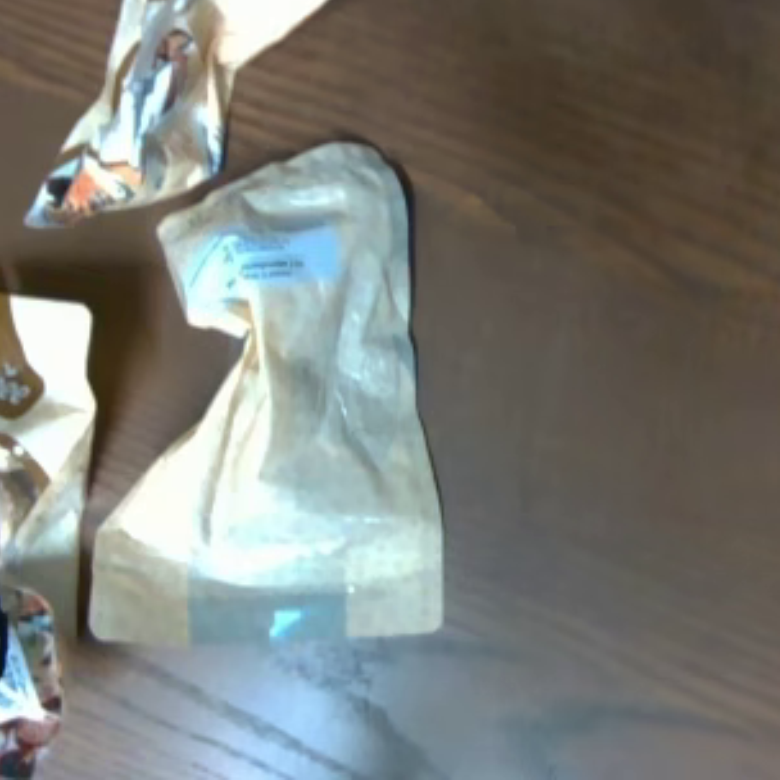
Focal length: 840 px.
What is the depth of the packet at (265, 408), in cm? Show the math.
True size ≈ 21.0 cm
Opposite edges: (265, 168), (265, 640)
Apparent size = 640 - 168 = 472 px
Depth = focal length · true size / apparent size = 840 · 21.0 / 472 = 37.4 cm
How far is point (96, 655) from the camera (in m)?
0.390
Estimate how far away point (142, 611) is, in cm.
33.6
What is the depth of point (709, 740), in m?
0.368
